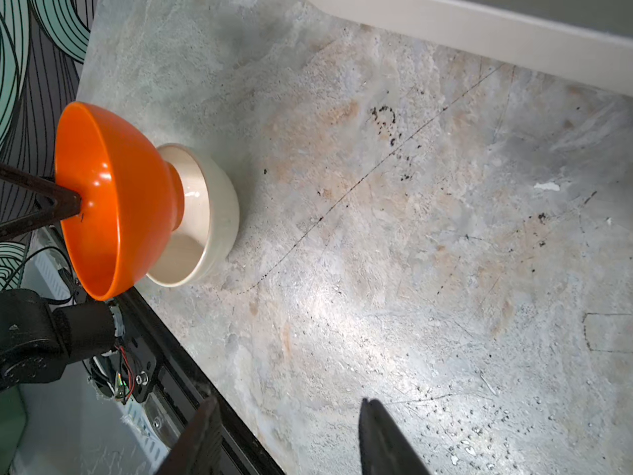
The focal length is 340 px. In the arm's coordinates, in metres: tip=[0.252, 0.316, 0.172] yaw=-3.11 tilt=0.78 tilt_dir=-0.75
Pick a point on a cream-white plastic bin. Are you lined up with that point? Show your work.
Cream-white plastic bin: at (622, 8)
Going straight down, the gripper lands at: (424, 314)
Gap right in the image ≈ 0.102 m
Gap up in the image ≈ 0.156 m
Image right, in the arm's axes = (cos(yaw), sin(yaw)) = (cos(-3.11), sin(-3.11)) = (-1.000, -0.032)
Image up, in the arm's axes = (-sin(yaw), cos(yaw)) = (0.032, -1.000)
Move = gap right * image right + gap up * image up = 0.102 * (-1.000, -0.032) + 0.156 * (0.032, -1.000) = (-0.097, -0.159) m
New position = tip + move = (0.252, 0.316) + (-0.097, -0.159) = (0.155, 0.157) m
Distance to move = sqrt((-0.097)^2 + (-0.159)^2) = 0.186 m
Lined up (within 0.02 m)? 0.186 >= 0.02, so no
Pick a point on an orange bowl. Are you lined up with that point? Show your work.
Orange bowl: at (111, 166)
Going straight down, the gripper lands at: (424, 314)
Gap right in the image ≈ -0.126 m
Gap up in the image ≈ 0.084 m
Image right, in the arm's axes = (cos(yaw), sin(yaw)) = (cos(-3.11), sin(-3.11)) = (-1.000, -0.032)
Image up, in the arm's axes = (-sin(yaw), cos(yaw)) = (0.032, -1.000)
Move = gap right * image right + gap up * image up = -0.126 * (-1.000, -0.032) + 0.084 * (0.032, -1.000) = (0.129, -0.080) m
New position = tip + move = (0.252, 0.316) + (0.129, -0.080) = (0.381, 0.236) m
Distance to move = sqrt(0.129^2 + (-0.080)^2) = 0.152 m
Lined up (within 0.02 m)? 0.152 >= 0.02, so no
